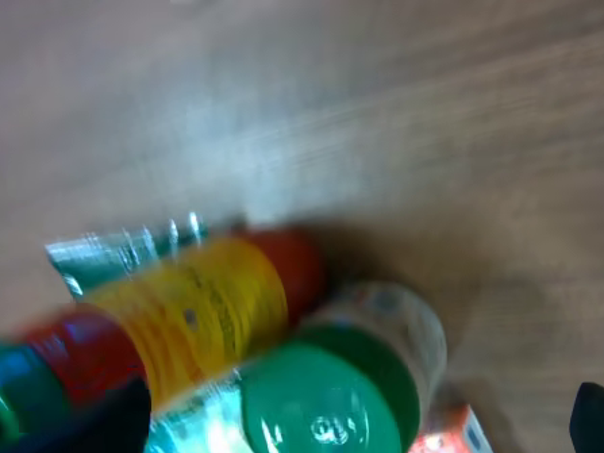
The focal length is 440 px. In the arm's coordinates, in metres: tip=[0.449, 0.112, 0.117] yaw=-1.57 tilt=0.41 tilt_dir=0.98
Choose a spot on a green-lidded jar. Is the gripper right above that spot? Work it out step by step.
Green-lidded jar: at (0, 400)
Where the gripper would land: (450, 265)
Offset right in the image ≈ -0.083 m
Offset up in the image ≈ -0.005 m
Image right, in the arm's axes = (cos(yaw), sin(yaw)) = (cos(-1.57), sin(-1.57)) = (0.001, -1.000)
Image up, in the arm's axes = (-sin(yaw), cos(yaw)) = (1.000, 0.001)
Move = offset right * image right + offset up * image up = -0.083 * (0.001, -1.000) + (-0.005) * (1.000, 0.001) = (-0.005, 0.083) m
Target = tip + move = (0.449, 0.112) + (-0.005, 0.083) = (0.444, 0.195) m
Length of the move = sqrt((-0.005)^2 + 0.083^2) = 0.083 m
Lined up (within 0.02 m)? 0.083 >= 0.02, so no
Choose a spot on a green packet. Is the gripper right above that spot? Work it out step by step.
Green packet: at (92, 258)
Where the gripper would land: (450, 265)
Offset right in the image ≈ -0.224 m
Offset up in the image ≈ -0.015 m
Image right, in the arm's axes = (cos(yaw), sin(yaw)) = (cos(-1.57), sin(-1.57)) = (0.001, -1.000)
Image up, in the arm's axes = (-sin(yaw), cos(yaw)) = (1.000, 0.001)
Move = offset right * image right + offset up * image up = -0.224 * (0.001, -1.000) + (-0.015) * (1.000, 0.001) = (-0.015, 0.224) m
Target = tip + move = (0.449, 0.112) + (-0.015, 0.224) = (0.434, 0.336) m
Length of the move = sqrt((-0.015)^2 + 0.224^2) = 0.225 m
Lined up (within 0.02 m)? 0.225 >= 0.02, so no
